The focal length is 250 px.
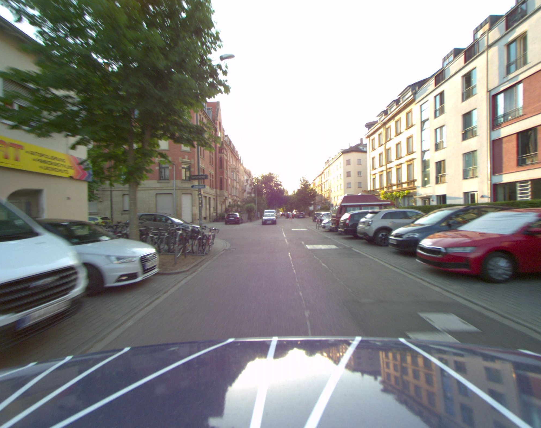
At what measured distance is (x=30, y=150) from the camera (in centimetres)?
928

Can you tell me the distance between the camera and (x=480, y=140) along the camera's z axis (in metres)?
20.1

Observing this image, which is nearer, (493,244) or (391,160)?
(493,244)

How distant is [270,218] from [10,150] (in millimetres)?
22051

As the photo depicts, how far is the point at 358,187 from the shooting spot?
60.7 metres

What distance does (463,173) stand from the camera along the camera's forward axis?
22.1 meters

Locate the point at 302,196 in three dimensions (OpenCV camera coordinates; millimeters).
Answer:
(7768, -4141, 59199)

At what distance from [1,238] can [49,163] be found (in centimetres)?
911

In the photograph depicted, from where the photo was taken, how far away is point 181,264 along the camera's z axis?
7844mm

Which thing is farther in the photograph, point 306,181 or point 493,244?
point 306,181

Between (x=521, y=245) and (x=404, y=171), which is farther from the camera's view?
(x=404, y=171)

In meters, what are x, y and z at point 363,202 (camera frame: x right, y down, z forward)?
(5.80, -0.69, 15.18)

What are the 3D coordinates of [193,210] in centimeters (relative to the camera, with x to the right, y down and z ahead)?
(-934, -46, 2991)

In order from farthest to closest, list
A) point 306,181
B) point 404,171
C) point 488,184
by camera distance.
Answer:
point 306,181, point 404,171, point 488,184

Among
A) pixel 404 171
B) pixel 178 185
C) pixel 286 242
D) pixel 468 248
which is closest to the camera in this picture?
pixel 468 248

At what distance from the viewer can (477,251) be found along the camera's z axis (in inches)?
191

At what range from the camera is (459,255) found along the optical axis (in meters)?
5.14

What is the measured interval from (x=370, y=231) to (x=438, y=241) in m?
4.14

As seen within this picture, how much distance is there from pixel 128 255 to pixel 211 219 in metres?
32.6

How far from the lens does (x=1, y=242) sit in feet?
9.95

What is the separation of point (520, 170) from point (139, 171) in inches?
929

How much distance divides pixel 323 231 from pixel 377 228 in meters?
9.10

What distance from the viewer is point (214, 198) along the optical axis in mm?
38897
